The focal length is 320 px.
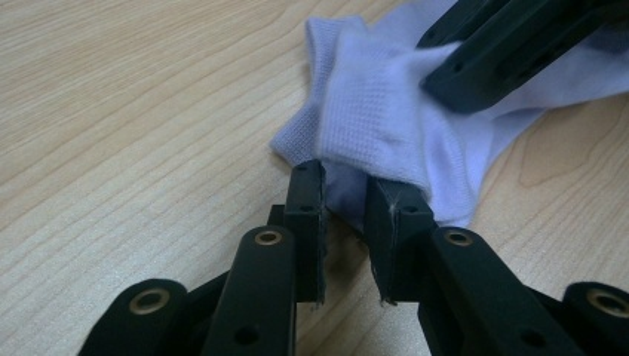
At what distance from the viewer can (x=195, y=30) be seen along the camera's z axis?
145mm

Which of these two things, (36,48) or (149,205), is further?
(36,48)

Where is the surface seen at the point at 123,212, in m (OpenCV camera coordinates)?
(-0.063, 0.012, 0.106)

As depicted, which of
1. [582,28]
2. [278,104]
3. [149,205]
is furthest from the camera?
[278,104]

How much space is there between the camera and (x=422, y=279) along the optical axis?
0.232 feet

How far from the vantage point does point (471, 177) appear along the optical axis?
0.385 feet

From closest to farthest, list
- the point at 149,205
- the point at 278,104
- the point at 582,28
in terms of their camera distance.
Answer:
the point at 582,28
the point at 149,205
the point at 278,104

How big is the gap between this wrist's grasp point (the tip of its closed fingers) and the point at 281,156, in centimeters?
2.7

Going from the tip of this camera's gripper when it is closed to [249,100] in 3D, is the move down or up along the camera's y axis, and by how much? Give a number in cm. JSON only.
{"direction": "up", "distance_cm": 3.8}

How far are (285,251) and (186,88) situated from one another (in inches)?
3.78

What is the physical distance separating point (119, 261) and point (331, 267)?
2.63 inches

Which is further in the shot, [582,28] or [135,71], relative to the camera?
[135,71]

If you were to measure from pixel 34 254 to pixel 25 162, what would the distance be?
35 millimetres

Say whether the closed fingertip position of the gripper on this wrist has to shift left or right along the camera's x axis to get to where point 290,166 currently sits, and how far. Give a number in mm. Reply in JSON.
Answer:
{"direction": "left", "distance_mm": 19}

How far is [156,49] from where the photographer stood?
0.454ft

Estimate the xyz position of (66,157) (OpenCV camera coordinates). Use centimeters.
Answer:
(-8.8, -0.7, 11.4)

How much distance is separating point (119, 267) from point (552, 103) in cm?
16.5

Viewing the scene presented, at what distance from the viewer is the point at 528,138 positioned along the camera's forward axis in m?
0.132

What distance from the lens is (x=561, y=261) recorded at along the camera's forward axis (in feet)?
0.359

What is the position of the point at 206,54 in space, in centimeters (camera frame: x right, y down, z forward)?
(-4.6, -5.4, 13.9)

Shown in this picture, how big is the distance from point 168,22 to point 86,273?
11.1cm

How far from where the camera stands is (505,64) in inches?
3.72

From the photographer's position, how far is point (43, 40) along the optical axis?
0.447ft

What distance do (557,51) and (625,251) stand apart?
0.078 m

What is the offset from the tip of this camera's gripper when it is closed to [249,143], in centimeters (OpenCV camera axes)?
(-3.4, -2.0, 0.9)

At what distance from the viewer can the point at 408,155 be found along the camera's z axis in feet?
0.257

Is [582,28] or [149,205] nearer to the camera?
[582,28]
